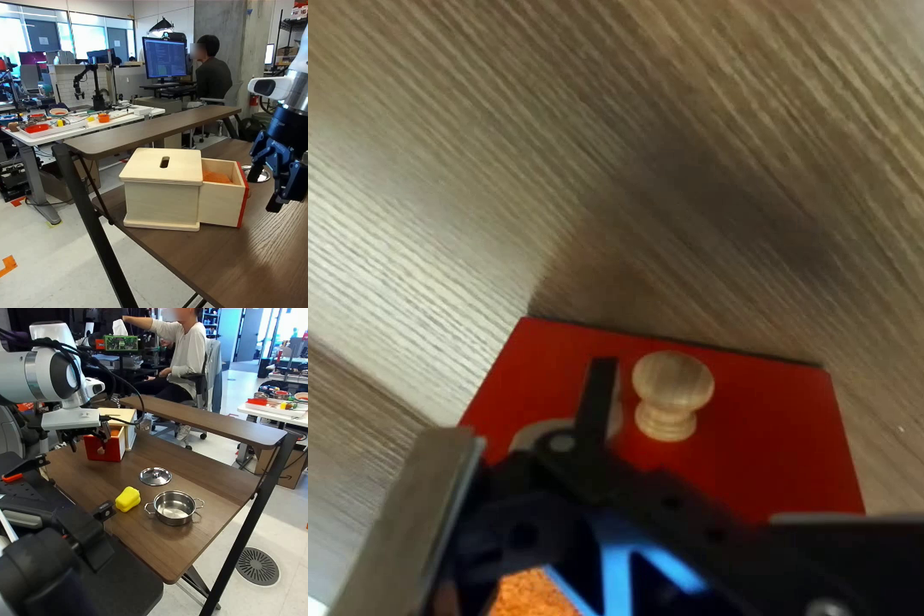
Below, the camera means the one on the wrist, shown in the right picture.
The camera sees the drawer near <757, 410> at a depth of 19 centimetres.
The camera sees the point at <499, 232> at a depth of 22 centimetres.
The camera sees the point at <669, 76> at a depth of 18 centimetres.
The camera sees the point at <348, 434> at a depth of 29 centimetres.
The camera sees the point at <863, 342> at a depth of 21 centimetres.
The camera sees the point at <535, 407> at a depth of 18 centimetres.
